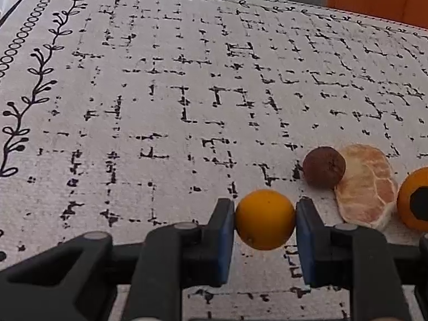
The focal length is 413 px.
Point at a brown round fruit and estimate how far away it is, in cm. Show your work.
Pixel: (324, 167)
Endpoints: (316, 188), (330, 146)
Size in pixels = sqrt((330 - 316)^2 + (188 - 146)^2) = 44 px
Actual size: about 2.6 cm
Distance = focal length * actual size / size in pixels = 413 * 2.6 / 44 = 24.4 cm
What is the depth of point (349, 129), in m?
0.303
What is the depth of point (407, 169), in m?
0.285
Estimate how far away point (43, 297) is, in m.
0.061
